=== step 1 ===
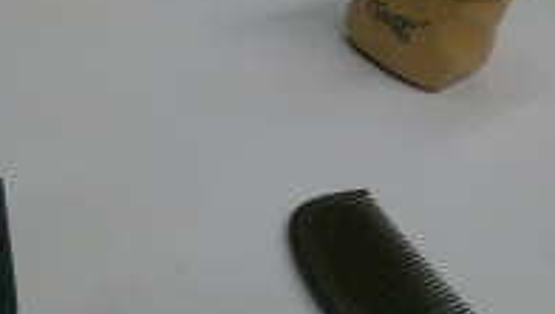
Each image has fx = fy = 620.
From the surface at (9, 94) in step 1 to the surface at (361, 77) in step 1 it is 0.186 m.
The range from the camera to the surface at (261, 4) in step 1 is 0.394 m.
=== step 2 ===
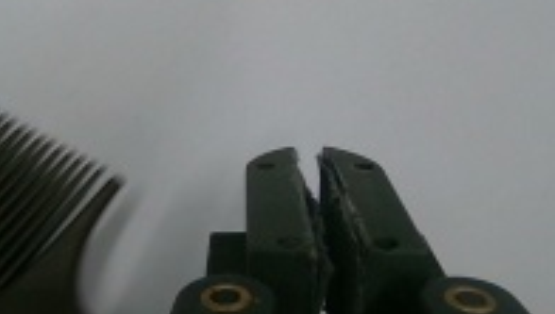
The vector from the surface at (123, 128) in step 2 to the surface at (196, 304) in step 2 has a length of 0.082 m.
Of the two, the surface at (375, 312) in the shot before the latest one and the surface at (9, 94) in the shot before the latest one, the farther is the surface at (9, 94) in the shot before the latest one.
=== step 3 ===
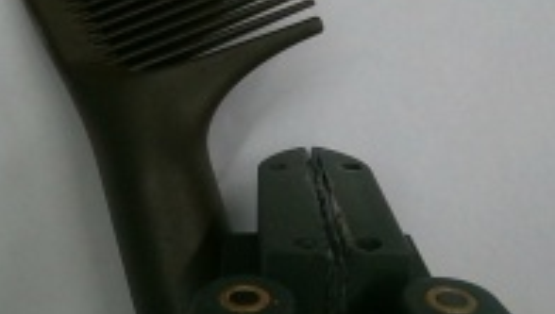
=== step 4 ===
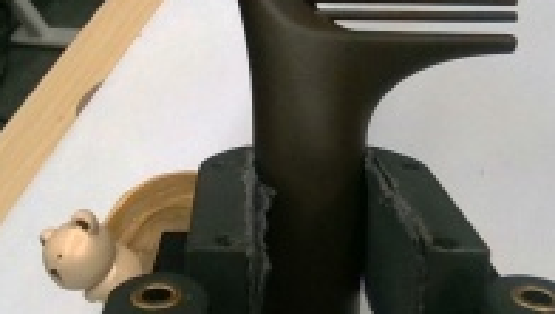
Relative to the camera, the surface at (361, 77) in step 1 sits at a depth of 0.350 m.
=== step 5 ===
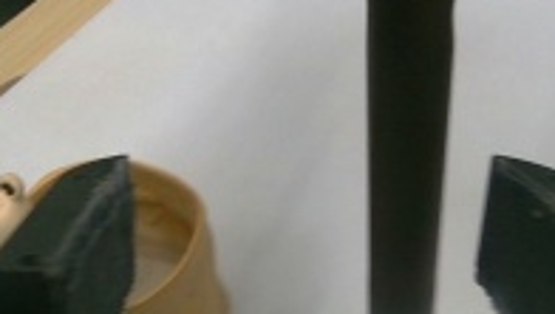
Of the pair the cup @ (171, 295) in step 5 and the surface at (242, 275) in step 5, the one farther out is the surface at (242, 275) in step 5.
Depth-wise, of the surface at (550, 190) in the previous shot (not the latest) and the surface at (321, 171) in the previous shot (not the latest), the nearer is the surface at (321, 171) in the previous shot (not the latest).
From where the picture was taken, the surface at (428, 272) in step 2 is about 0.078 m away.
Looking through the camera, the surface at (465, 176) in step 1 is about 0.301 m away.
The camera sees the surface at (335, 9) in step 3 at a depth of 0.130 m.
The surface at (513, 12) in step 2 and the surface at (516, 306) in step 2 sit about 0.120 m from each other.
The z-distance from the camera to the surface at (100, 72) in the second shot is 0.148 m.
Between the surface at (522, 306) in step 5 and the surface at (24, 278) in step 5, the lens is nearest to the surface at (24, 278) in step 5.
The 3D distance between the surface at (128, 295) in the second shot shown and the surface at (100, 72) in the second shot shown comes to 0.055 m.
